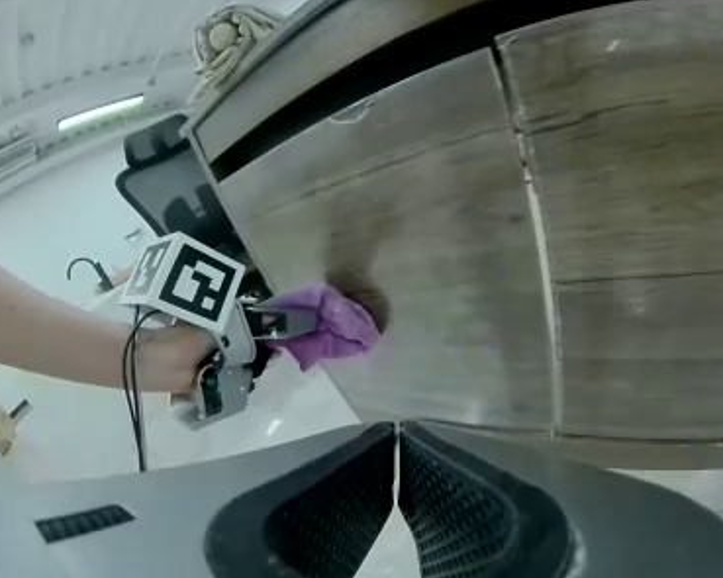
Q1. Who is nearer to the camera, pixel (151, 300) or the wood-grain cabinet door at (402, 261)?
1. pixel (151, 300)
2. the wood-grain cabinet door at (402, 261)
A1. 1. pixel (151, 300)

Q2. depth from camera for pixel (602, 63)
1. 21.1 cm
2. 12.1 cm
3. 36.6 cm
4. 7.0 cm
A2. 2. 12.1 cm

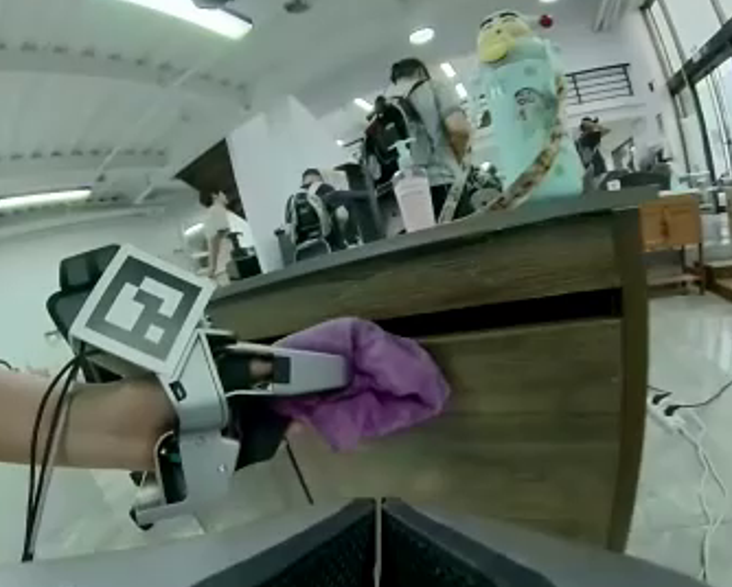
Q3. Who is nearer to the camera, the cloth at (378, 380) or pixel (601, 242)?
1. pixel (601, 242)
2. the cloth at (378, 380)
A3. 1. pixel (601, 242)

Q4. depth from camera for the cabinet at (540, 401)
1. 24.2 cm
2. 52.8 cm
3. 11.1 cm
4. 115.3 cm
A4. 1. 24.2 cm

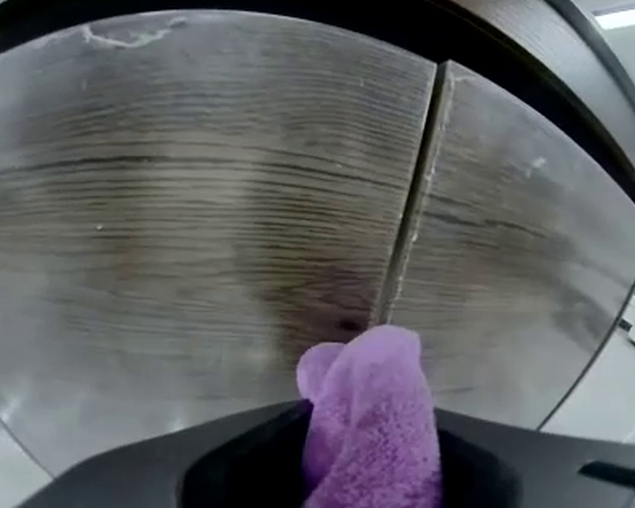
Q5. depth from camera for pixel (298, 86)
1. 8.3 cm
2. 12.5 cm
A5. 1. 8.3 cm

